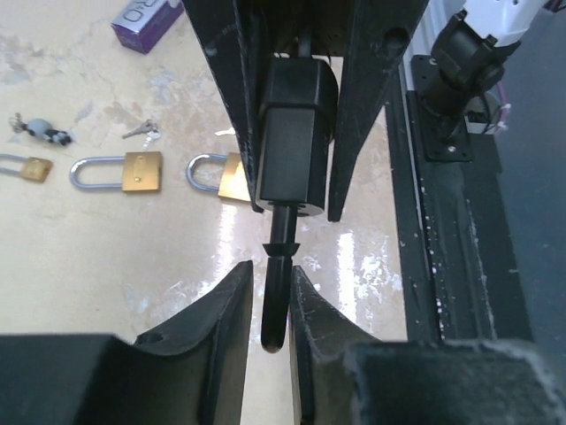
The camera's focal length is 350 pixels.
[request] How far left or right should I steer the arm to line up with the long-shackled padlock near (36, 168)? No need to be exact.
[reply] left: 32 centimeters
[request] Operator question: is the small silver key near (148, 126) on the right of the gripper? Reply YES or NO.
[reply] NO
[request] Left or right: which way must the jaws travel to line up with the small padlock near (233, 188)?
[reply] left
